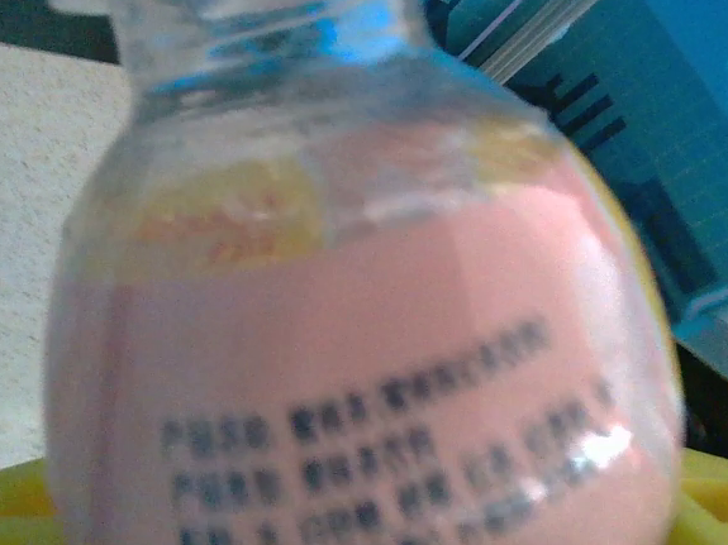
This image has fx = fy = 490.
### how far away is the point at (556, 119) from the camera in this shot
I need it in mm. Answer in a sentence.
In camera coordinates, the point at (556, 119) has a depth of 813 mm.

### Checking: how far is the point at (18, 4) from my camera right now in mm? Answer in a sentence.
In this image, the depth of the point at (18, 4) is roughly 478 mm.

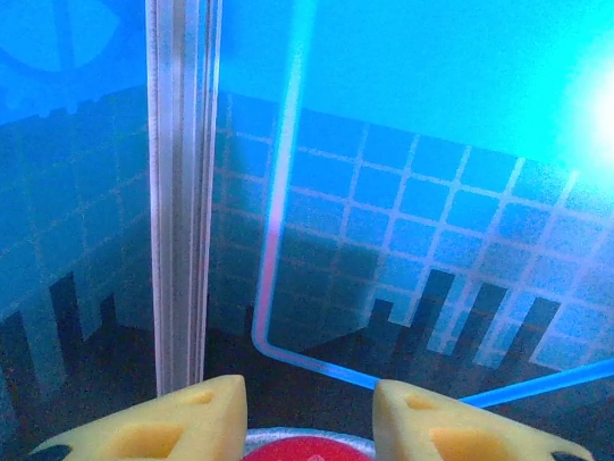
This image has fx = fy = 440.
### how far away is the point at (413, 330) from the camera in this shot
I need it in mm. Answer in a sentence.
In camera coordinates, the point at (413, 330) has a depth of 403 mm.

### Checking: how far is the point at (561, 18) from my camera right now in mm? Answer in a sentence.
In this image, the depth of the point at (561, 18) is roughly 272 mm.

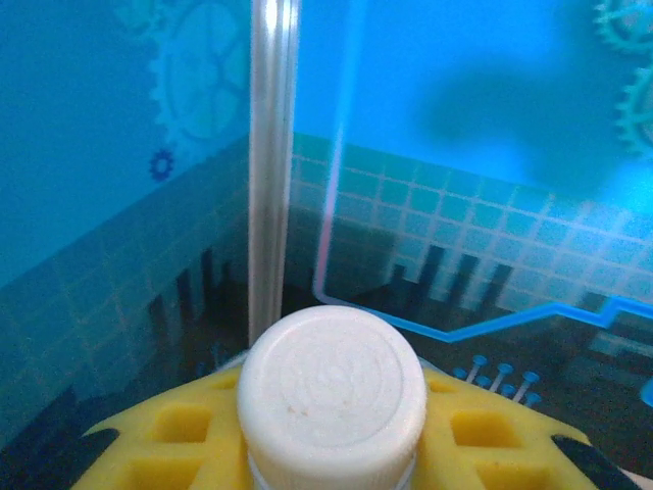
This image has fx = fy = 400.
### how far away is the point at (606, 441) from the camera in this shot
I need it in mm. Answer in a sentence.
In camera coordinates, the point at (606, 441) has a depth of 590 mm.

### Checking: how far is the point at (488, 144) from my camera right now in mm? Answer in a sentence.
In this image, the depth of the point at (488, 144) is roughly 426 mm.

